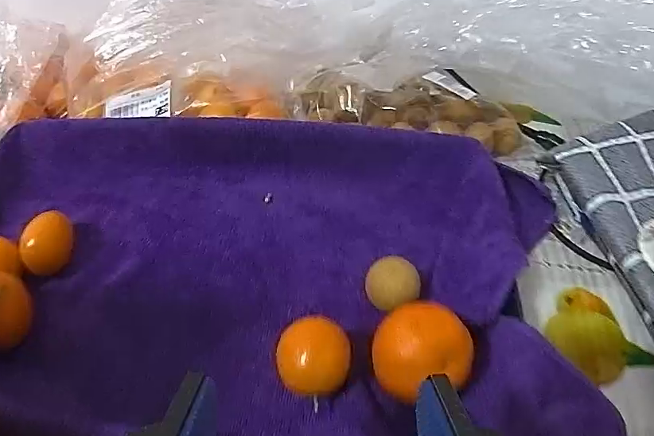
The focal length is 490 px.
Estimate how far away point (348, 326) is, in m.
0.23
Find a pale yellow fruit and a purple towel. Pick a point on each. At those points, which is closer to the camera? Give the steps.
Pale yellow fruit: pixel (392, 281), depth ≈ 22.2 cm
Purple towel: pixel (216, 231), depth ≈ 27.3 cm
Comparison: 22.2 < 27.3
Answer: pale yellow fruit
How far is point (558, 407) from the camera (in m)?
0.16
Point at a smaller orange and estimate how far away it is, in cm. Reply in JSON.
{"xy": [48, 238], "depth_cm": 23.7}
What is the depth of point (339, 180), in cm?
29.5
